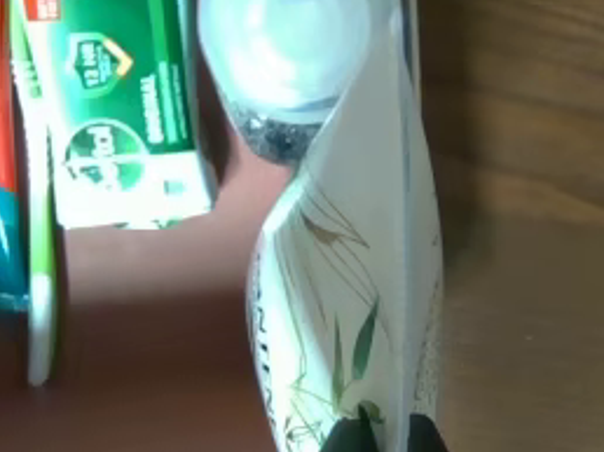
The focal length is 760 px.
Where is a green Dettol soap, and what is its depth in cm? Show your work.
Pixel: (104, 22)
Endpoints: (46, 112), (194, 89)
Apparent span = √((194 - 46)² + (112 - 89)²) = 150 px
Real span ≈ 5.1 cm
Distance from the camera = focal length · real span / apparent span = 760 · 5.1 / 150 = 25.8 cm
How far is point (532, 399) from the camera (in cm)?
34.7
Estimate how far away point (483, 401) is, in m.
0.34
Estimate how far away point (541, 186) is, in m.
0.32
